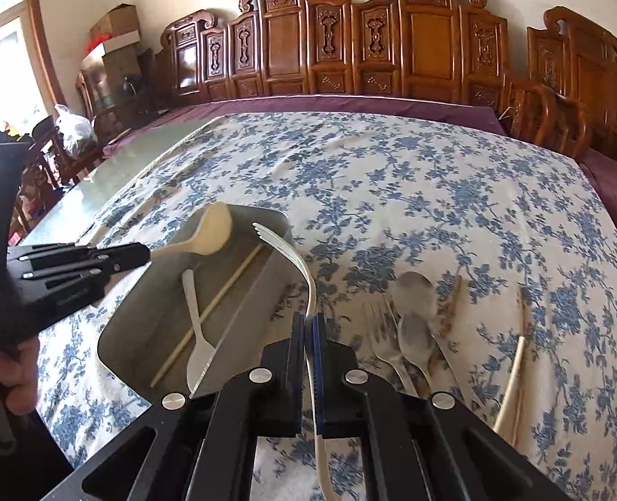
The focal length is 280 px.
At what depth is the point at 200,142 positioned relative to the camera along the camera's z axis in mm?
609

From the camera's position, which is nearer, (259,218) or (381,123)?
(259,218)

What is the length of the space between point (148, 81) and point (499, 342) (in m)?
2.302

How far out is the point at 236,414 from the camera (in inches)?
2.44

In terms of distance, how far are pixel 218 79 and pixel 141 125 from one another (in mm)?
581

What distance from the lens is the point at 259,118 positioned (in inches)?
26.26

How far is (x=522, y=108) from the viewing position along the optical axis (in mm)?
600

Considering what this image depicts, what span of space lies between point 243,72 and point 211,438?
64.17 inches

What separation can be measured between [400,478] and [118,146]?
170.8cm

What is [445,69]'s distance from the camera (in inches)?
35.00

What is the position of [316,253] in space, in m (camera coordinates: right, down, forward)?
(0.009, 0.004, 0.301)

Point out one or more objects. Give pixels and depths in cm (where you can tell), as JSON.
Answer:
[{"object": "steel fork", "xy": [381, 332], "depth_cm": 22.7}, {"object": "blue-flowered tablecloth", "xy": [444, 184], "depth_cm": 36.4}, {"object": "small white plastic spoon", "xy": [197, 332], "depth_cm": 23.7}, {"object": "white plastic fork", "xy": [295, 260]}, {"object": "thin wooden chopstick", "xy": [225, 290], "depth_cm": 27.9}]

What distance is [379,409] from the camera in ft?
0.211

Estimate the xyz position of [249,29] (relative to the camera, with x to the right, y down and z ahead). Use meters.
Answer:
(-0.312, -1.193, 1.114)

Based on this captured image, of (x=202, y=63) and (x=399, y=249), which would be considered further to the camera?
(x=202, y=63)

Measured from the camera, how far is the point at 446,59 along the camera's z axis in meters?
0.859

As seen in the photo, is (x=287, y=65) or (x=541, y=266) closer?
(x=541, y=266)

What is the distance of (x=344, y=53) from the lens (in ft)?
3.393
